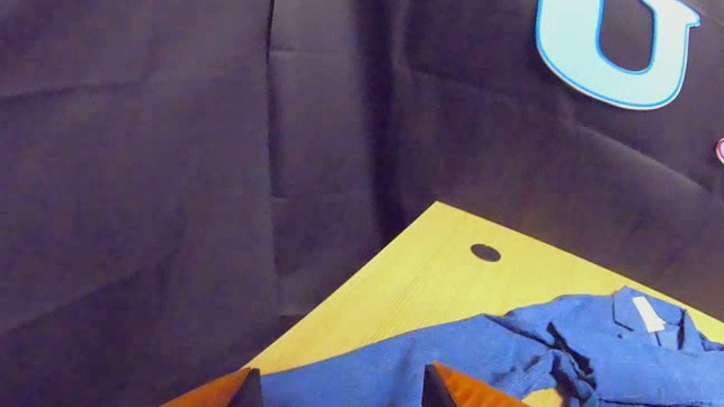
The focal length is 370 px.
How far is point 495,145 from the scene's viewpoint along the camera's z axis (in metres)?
0.64

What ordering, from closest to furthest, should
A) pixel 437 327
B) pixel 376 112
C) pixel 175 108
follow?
pixel 437 327
pixel 175 108
pixel 376 112

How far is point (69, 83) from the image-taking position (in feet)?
1.21

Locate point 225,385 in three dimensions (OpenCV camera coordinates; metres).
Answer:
(-0.050, 0.075, 0.110)

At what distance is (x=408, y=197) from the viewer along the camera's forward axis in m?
0.78

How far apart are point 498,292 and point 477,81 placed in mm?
422

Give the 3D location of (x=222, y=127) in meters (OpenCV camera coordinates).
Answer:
(-0.254, -0.166, 0.620)

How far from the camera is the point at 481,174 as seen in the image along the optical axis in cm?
68.3

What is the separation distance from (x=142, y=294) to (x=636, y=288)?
0.97 meters

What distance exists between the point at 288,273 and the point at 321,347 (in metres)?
0.57

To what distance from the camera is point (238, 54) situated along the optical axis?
59.0cm

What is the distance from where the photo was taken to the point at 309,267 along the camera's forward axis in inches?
34.22

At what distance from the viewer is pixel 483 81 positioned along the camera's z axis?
1.978 ft

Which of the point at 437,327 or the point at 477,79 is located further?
the point at 477,79

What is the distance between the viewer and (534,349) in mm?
355

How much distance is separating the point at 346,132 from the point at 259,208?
0.26 m

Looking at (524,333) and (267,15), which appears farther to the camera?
(267,15)

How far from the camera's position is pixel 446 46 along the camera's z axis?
604 millimetres

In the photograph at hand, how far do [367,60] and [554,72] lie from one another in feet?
1.18

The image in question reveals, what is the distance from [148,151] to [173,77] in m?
0.15

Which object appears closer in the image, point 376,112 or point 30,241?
point 30,241

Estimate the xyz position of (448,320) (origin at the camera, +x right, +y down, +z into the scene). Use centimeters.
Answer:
(10.1, 14.9, 38.1)

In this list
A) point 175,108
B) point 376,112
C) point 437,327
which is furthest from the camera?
point 376,112
